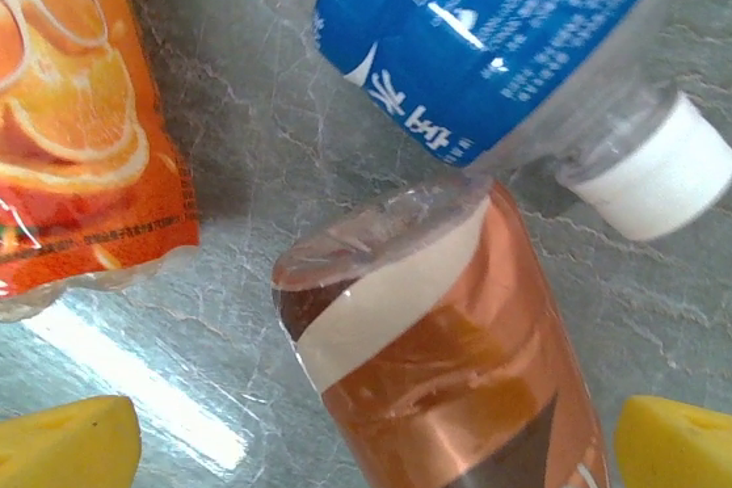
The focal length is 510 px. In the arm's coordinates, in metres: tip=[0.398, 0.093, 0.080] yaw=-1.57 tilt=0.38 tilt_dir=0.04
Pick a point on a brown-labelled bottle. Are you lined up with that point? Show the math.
Brown-labelled bottle: at (454, 375)
Spot straight below the gripper: (377, 416)
Offset right in the picture ≈ 0.014 m
Offset up in the picture ≈ 0.008 m
Picture right, in the arm's axes = (cos(yaw), sin(yaw)) = (cos(-1.57), sin(-1.57)) = (0.001, -1.000)
Picture up, in the arm's axes = (-sin(yaw), cos(yaw)) = (1.000, 0.001)
Move = offset right × picture right + offset up × picture up = 0.014 × (0.001, -1.000) + 0.008 × (1.000, 0.001) = (0.008, -0.014) m
Target = tip + move = (0.398, 0.093) + (0.008, -0.014) = (0.406, 0.079) m
Distance to move = √(0.008² + (-0.014)²) = 0.016 m
Lined up (within 0.02 m)? 0.016 < 0.02, so yes
